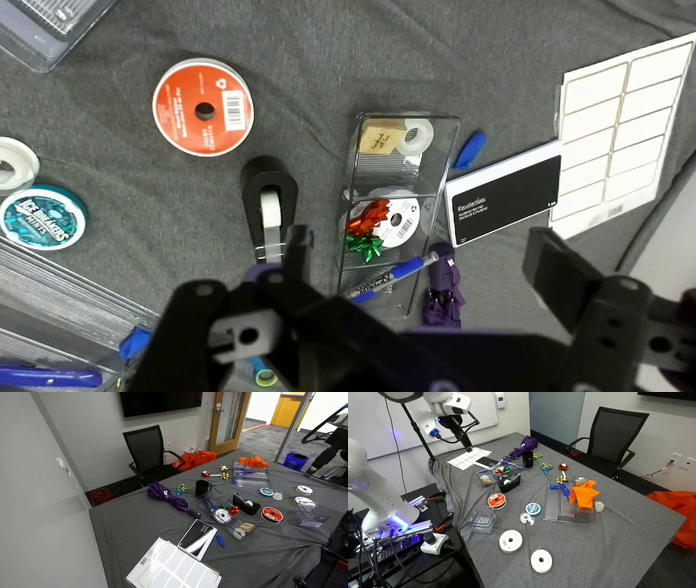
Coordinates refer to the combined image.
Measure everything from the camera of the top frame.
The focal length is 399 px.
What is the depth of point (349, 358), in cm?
8.1
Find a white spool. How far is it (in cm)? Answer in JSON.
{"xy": [405, 231], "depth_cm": 57.1}
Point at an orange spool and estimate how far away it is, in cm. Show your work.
Pixel: (190, 125)
Edge pixels: (175, 147), (231, 69)
Size in the image = √((231 - 175)² + (147 - 69)²) = 96 px
Actual size ≈ 10.2 cm
Depth = focal length · actual size / size in the image = 399 · 10.2 / 96 = 42.4 cm
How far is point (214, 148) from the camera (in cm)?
43.7
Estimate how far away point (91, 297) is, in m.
0.52
